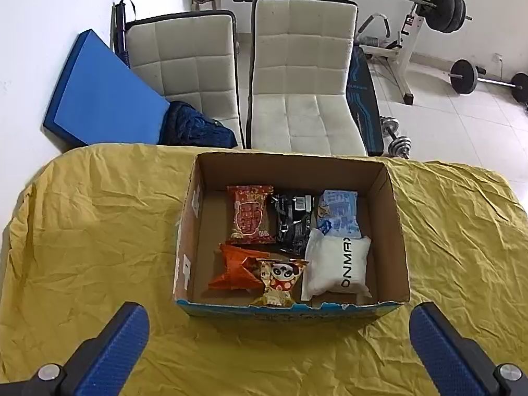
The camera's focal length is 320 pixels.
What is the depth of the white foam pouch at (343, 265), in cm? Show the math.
Actual span ≈ 9.4 cm
Opposite edges: (308, 265), (365, 265)
Span in the image = 365 − 308 = 57 px
Distance from the camera = focal length × actual span / span in the image = 320 × 9.4 / 57 = 52.8 cm
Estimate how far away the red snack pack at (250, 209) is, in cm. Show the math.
Actual span ≈ 10.8 cm
Opposite edges: (250, 185), (251, 244)
Span in the image = √((251 − 250)² + (244 − 185)²) = 59 px
Distance from the camera = focal length × actual span / span in the image = 320 × 10.8 / 59 = 58.6 cm
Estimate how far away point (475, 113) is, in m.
2.049
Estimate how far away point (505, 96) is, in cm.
228.5
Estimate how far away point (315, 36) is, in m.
1.079
